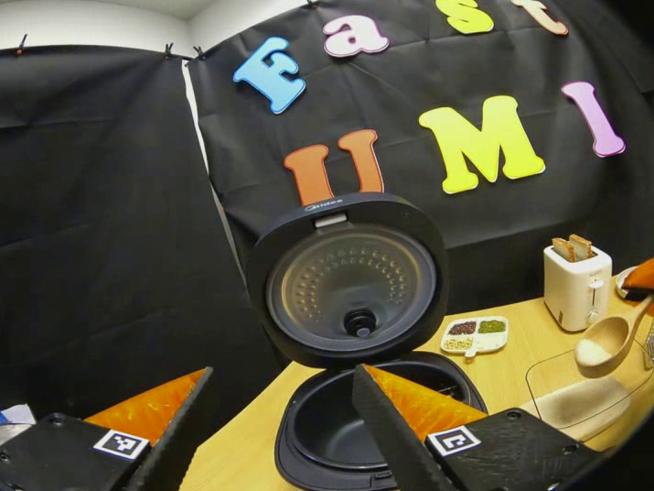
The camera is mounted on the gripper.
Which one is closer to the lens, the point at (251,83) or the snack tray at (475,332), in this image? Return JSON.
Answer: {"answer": "snack tray at (475,332)"}
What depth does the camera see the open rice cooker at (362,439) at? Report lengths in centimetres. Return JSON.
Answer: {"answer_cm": 29.1}
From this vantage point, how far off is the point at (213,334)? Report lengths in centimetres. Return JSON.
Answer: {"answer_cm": 91.9}
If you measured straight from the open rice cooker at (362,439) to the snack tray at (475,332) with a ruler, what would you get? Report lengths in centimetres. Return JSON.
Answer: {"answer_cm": 38.5}
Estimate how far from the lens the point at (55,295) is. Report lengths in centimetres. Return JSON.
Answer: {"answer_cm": 50.3}
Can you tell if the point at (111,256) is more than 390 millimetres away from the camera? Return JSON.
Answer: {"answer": true}
